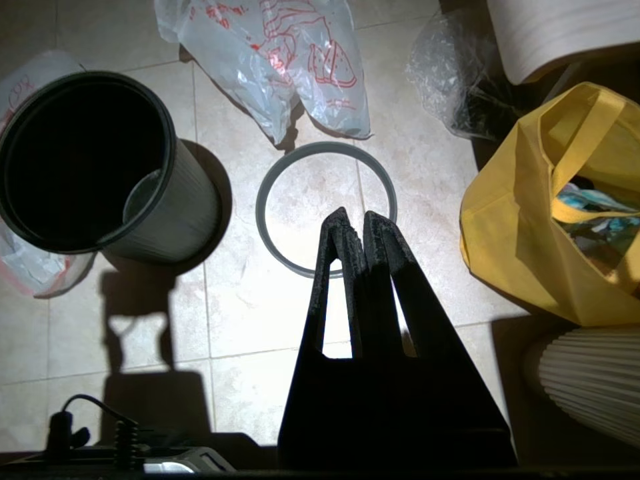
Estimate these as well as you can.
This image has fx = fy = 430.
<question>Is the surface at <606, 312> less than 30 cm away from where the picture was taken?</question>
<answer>Nope.</answer>
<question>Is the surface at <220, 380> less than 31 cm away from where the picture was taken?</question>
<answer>Nope.</answer>
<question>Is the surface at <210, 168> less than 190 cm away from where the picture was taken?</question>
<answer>Yep.</answer>
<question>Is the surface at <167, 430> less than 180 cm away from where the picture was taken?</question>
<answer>Yep.</answer>
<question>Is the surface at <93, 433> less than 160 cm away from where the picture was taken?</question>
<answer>Yep.</answer>
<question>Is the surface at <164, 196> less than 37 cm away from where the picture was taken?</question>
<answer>Nope.</answer>
